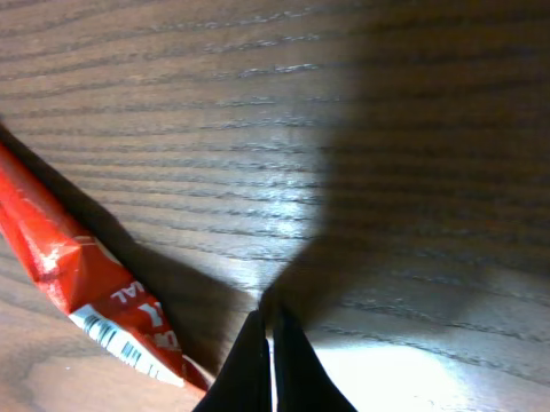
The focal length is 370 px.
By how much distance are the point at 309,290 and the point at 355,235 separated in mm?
19

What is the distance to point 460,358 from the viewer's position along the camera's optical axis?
0.268ft

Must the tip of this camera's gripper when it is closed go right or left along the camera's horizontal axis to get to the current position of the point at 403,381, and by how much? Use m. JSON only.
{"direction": "right", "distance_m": 0.034}

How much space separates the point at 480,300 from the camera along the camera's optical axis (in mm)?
75

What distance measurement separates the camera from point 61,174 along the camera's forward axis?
102mm

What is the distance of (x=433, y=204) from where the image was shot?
0.07 meters

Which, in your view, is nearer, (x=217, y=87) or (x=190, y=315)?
(x=217, y=87)

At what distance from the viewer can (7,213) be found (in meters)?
0.10

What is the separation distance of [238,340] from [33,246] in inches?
2.71

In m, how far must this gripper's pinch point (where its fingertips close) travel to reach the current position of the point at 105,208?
0.06

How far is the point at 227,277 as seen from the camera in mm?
95

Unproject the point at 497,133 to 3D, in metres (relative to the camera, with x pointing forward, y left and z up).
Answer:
(0.063, -0.037, 0.012)

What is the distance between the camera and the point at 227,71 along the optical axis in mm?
75

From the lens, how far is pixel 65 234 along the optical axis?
101 millimetres

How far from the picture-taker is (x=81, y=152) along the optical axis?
3.79 inches

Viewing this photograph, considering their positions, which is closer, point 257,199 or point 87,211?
point 257,199

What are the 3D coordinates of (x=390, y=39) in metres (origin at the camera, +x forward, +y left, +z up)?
(0.064, -0.020, 0.028)

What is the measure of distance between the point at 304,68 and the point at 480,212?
4.2 centimetres

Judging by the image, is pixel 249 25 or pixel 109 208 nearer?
pixel 249 25

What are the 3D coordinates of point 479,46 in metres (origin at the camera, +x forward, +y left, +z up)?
(0.060, -0.033, 0.026)

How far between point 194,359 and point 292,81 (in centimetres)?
8.6

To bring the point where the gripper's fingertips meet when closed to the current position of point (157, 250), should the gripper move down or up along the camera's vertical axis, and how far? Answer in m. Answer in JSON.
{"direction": "up", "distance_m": 0.022}

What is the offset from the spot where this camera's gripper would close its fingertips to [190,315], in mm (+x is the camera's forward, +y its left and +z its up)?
(10, 20, 3)
